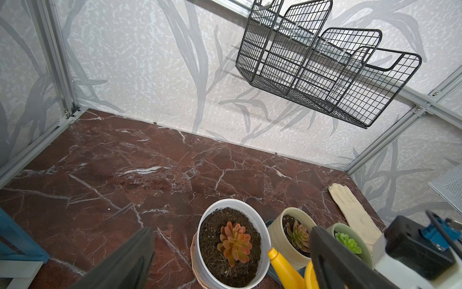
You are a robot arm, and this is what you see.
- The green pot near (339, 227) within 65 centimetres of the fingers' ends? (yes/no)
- Yes.
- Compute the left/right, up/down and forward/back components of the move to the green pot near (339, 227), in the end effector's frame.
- Right 27.7 centimetres, down 27.4 centimetres, forward 21.4 centimetres.
